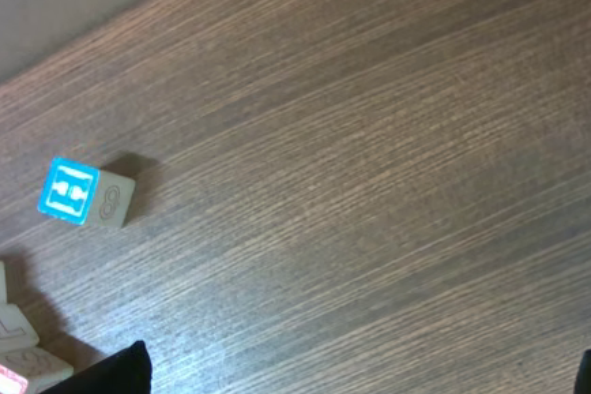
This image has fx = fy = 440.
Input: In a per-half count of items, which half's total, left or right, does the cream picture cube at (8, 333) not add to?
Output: right
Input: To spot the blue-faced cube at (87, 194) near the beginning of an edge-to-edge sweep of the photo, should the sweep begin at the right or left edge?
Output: left
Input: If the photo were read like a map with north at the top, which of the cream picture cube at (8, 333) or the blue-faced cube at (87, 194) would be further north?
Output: the blue-faced cube
